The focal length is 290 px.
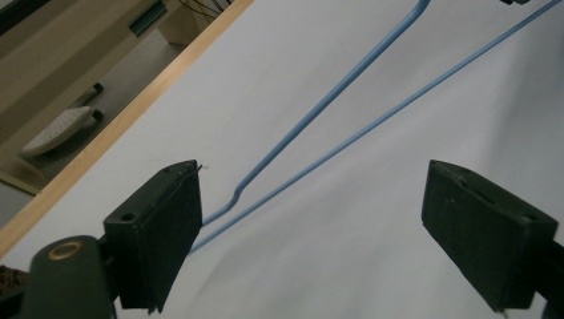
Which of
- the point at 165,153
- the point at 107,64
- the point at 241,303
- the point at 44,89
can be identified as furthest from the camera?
the point at 107,64

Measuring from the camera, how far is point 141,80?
1762 millimetres

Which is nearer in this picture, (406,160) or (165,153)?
(406,160)

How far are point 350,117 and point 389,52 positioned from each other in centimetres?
9.7

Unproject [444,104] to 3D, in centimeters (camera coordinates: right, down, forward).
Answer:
(14.3, -4.9, 25.2)

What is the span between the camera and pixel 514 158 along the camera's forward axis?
206 mm

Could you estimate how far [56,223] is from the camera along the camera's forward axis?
0.337 metres

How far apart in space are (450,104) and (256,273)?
21.7 cm

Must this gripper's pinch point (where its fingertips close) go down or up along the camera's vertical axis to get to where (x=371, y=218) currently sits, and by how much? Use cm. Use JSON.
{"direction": "down", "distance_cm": 3.7}

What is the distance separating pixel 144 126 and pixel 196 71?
113mm

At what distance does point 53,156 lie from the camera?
1.615 m

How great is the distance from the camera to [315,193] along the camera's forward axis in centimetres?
24.6

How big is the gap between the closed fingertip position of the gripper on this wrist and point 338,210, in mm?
126

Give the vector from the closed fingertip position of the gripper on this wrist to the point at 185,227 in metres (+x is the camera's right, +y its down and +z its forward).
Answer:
(-0.038, 0.013, -0.029)

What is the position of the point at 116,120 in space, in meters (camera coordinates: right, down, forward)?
(-0.273, -0.065, 0.471)

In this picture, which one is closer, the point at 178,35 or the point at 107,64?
the point at 107,64

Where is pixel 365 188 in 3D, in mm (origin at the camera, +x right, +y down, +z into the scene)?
(67, 23, 233)

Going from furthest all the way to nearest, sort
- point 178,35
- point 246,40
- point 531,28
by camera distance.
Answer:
point 178,35, point 246,40, point 531,28

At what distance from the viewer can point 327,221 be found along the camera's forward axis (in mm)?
228

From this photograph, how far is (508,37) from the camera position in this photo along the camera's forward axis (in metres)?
0.268

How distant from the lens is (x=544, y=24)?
262mm

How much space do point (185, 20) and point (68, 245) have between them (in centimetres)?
183.4

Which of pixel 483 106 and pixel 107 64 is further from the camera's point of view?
pixel 107 64

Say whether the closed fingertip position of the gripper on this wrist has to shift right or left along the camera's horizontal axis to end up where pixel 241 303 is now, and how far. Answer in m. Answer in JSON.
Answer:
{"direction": "left", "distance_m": 0.040}

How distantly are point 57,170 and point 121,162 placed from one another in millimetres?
1515

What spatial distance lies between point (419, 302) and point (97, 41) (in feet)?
4.935

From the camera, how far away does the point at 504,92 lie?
238 millimetres
